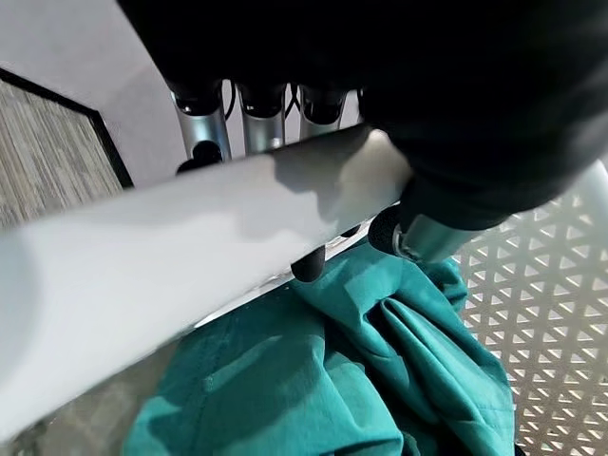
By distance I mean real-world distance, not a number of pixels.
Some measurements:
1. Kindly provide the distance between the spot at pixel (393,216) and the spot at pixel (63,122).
~53.6 inches.
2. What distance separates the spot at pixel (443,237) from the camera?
~3.2 inches.
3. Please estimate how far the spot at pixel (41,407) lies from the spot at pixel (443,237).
~3.8 inches.
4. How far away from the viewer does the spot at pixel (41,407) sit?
~2.2 inches.
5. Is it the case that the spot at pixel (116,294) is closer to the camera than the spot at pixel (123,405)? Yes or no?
Yes.
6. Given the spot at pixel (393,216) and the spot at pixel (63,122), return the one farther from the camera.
The spot at pixel (63,122).
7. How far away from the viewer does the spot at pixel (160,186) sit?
~2.9 inches.
